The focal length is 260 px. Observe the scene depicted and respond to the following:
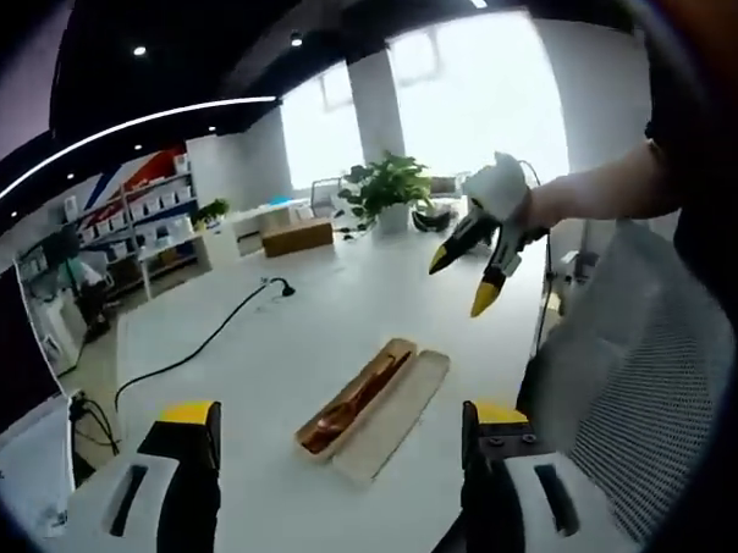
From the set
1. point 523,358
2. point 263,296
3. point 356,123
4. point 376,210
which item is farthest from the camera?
point 356,123

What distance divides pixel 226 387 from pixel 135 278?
16.874 ft

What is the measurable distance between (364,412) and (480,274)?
50.7 centimetres

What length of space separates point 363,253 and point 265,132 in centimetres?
486.1

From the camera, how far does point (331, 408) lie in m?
0.308

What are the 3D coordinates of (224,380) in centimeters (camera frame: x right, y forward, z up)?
(-26.1, 38.8, -18.8)

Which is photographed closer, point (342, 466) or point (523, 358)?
point (342, 466)

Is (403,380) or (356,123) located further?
(356,123)

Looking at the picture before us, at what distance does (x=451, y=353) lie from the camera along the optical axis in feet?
1.333

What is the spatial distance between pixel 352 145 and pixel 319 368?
11.288 ft

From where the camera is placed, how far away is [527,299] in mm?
514

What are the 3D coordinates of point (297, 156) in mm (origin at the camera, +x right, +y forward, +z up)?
(-1198, 3993, 2076)

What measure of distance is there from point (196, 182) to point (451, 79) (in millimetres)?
4903

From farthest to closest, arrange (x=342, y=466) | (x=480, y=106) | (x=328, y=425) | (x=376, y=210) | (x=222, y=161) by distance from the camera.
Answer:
(x=222, y=161), (x=480, y=106), (x=376, y=210), (x=328, y=425), (x=342, y=466)

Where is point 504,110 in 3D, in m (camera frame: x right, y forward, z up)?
(1.315, 1.833, 1.582)

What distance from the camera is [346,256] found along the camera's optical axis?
3.011ft

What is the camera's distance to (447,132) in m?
2.290

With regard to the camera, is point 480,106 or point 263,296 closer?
point 263,296

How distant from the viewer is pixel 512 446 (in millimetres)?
64

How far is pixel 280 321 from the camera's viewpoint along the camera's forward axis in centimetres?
56.3

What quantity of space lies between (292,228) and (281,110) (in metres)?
4.139

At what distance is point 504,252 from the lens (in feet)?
0.983

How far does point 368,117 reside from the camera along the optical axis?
271.7 cm
